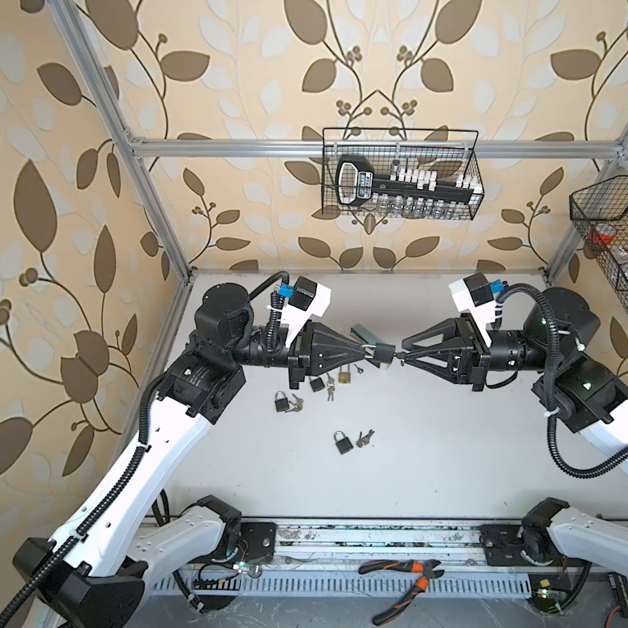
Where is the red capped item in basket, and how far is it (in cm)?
(603, 234), 89.8 cm
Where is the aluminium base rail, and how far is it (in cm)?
(435, 547), 76.1 cm
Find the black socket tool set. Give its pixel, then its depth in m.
(356, 181), 0.858 m
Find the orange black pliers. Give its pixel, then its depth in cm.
(426, 570), 71.4 cm
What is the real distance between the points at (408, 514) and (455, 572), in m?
0.126
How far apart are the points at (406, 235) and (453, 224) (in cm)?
14.0
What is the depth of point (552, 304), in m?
0.460
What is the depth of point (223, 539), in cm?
65.2
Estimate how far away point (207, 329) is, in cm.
46.8
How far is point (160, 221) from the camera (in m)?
1.105
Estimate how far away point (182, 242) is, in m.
1.188
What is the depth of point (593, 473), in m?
0.438
